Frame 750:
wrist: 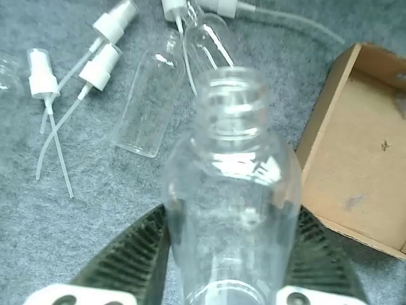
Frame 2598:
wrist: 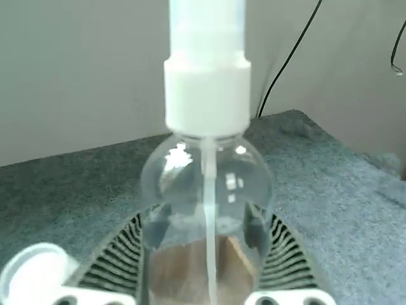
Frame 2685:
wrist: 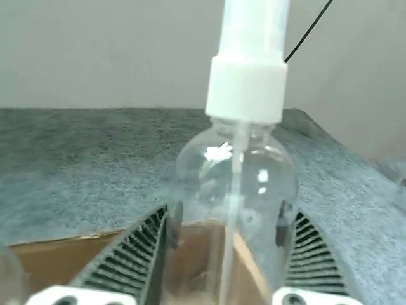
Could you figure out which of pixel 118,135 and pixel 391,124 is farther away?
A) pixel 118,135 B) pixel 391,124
B)
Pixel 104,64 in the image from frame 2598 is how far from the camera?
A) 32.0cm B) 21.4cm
A)
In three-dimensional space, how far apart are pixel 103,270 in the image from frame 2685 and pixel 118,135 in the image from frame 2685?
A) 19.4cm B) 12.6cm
A)
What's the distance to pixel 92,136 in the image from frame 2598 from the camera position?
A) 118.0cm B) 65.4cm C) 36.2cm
C)
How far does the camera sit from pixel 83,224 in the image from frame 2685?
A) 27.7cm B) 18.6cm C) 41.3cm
B)
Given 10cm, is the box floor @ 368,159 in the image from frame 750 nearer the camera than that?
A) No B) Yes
A)
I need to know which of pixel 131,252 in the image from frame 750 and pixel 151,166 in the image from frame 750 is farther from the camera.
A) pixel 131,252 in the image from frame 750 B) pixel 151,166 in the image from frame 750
B)
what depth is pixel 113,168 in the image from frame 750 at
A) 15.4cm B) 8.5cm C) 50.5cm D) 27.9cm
D)
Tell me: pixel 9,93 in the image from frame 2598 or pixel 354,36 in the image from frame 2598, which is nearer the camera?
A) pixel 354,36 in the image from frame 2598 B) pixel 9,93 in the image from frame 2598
B)
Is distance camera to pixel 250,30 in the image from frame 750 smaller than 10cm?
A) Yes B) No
B)
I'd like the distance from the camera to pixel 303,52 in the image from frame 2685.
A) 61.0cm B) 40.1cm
B)
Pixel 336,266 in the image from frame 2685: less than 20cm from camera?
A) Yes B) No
A)
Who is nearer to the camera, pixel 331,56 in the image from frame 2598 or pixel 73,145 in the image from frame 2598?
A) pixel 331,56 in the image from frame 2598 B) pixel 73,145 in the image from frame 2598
B)
